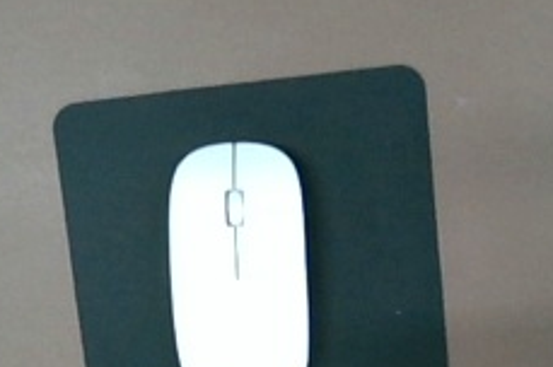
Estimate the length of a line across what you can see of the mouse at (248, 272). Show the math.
Actual span ≈ 5.8 cm
Edge pixels: (170, 272), (305, 272)
Span in pixels = 305 - 170 = 135 px
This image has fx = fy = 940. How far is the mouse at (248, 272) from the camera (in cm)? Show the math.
Distance = focal length × actual span / span in pixels = 940 × 5.8 / 135 = 40.4 cm
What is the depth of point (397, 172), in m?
0.410
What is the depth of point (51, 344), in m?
0.430
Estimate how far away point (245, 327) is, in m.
0.406
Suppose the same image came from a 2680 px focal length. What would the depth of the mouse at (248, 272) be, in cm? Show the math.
Distance = focal length × actual span / span in pixels = 2680 × 5.8 / 135 = 115.1 cm
